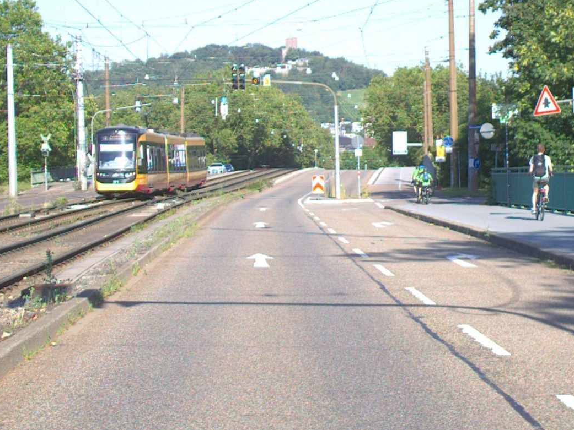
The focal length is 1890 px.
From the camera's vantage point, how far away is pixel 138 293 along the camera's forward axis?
2330cm

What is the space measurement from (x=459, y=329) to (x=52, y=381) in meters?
6.04

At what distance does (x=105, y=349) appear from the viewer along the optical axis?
16048mm

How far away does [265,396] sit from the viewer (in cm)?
1277

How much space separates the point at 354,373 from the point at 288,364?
0.82m

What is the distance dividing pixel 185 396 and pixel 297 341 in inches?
168

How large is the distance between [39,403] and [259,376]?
2.18 m

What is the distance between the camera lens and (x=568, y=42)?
200ft

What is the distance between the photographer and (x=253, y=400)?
12.5 metres

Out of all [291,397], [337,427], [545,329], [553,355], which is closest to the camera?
[337,427]

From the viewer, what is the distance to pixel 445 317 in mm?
19993

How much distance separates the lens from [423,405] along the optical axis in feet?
40.5

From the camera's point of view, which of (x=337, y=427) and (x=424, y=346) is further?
(x=424, y=346)

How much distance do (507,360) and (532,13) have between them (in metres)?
54.0

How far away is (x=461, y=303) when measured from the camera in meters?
22.1

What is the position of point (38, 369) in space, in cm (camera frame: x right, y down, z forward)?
(-189, 117, 1440)

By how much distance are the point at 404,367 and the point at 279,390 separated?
192 centimetres

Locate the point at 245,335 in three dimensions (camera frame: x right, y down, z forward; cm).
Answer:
(-39, 111, 1746)

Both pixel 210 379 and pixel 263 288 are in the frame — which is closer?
pixel 210 379

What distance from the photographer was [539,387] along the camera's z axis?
13454 mm

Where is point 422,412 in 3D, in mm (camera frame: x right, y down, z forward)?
(861, 1249, 12019)

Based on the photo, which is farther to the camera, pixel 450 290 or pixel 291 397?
pixel 450 290

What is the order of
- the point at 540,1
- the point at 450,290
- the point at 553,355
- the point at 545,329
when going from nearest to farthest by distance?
1. the point at 553,355
2. the point at 545,329
3. the point at 450,290
4. the point at 540,1
